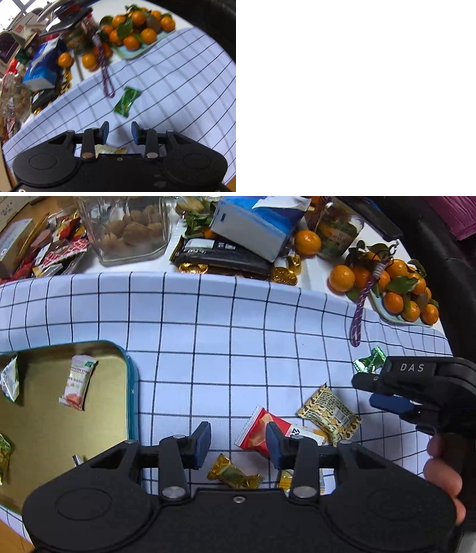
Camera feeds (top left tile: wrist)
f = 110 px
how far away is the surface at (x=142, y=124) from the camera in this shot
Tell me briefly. Depth: 18.9 cm.
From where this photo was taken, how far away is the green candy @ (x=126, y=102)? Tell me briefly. Depth: 20.2 cm.
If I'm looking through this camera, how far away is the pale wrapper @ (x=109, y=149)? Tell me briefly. Roughly 17.3 cm.
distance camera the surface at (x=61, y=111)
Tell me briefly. Around 23.4 cm.
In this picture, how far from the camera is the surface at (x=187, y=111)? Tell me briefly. About 17.2 cm.
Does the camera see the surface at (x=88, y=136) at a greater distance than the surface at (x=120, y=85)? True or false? False
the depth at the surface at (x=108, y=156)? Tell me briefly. Roughly 5.7 cm from the viewpoint.
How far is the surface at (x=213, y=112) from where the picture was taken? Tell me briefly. Maybe 15.3 cm.
